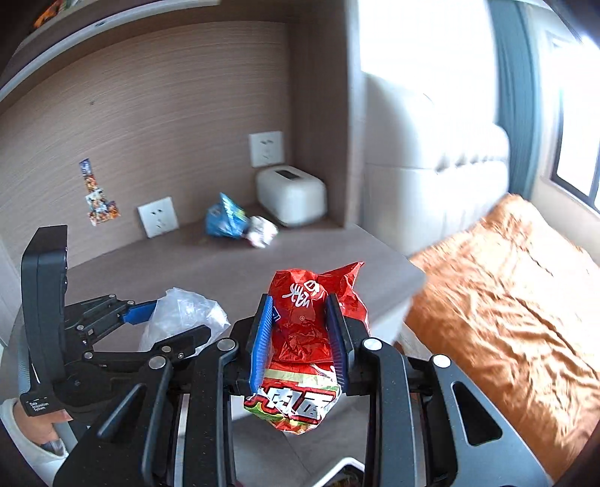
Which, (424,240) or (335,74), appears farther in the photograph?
(424,240)

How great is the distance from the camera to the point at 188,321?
17.1cm

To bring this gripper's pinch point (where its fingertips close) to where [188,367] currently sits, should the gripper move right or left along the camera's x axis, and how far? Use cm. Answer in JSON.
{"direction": "left", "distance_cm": 4.2}

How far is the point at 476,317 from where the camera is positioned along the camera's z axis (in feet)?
1.755

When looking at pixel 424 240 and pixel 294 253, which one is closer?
pixel 294 253

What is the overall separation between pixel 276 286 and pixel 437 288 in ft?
2.313

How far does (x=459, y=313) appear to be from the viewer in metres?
0.558

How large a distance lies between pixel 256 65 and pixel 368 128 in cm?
33.5

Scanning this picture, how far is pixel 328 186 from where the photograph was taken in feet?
1.571

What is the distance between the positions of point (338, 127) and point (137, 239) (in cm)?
52.1

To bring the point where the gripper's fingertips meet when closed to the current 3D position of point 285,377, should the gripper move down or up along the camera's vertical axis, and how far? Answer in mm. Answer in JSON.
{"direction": "down", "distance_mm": 27}

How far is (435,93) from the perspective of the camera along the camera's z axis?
2.141 ft

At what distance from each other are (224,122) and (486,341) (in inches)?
35.89

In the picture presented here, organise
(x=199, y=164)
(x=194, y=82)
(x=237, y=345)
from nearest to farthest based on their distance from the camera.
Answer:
(x=237, y=345), (x=194, y=82), (x=199, y=164)

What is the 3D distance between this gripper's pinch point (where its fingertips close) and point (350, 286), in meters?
0.034

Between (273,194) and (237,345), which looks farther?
(273,194)

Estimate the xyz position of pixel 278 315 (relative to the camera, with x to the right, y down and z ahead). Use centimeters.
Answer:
(-1.2, 3.8, 12.4)

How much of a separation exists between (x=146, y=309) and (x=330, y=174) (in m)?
0.408

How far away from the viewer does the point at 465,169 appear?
2.491 feet

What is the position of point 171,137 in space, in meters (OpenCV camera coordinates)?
(-0.276, -0.236, 0.402)

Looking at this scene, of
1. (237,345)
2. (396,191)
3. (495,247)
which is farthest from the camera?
(495,247)

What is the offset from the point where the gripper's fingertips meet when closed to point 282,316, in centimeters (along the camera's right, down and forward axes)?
(-1.0, 0.2, -0.6)

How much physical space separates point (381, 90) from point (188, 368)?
2.235 feet

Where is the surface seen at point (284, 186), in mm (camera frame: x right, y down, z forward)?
(-30, -119, 449)

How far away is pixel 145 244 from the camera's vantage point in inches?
18.10

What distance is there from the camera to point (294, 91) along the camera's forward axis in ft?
1.506

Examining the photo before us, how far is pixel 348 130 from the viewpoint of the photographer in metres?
0.366
